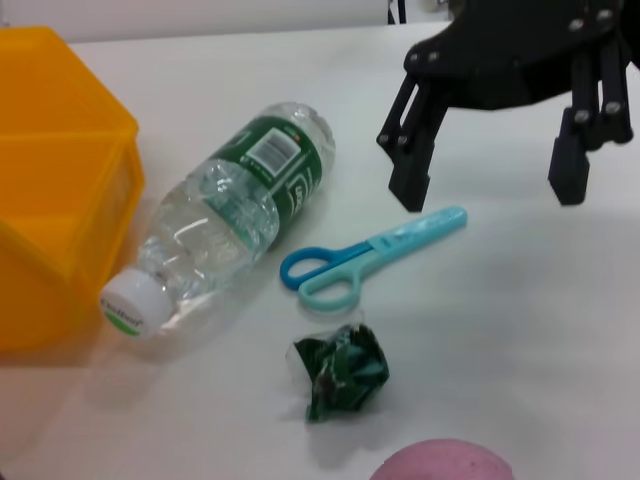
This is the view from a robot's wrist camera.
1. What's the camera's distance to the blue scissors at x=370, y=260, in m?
Depth: 0.340 m.
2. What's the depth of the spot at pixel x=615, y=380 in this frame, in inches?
Somewhere near 11.1 in.
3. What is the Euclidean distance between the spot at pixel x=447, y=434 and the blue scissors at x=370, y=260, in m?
0.108 m
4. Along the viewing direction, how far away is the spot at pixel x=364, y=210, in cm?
38.9 cm.
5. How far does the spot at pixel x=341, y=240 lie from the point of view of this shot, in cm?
Estimated at 36.7 cm.
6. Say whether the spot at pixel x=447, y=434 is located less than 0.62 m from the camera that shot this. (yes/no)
yes
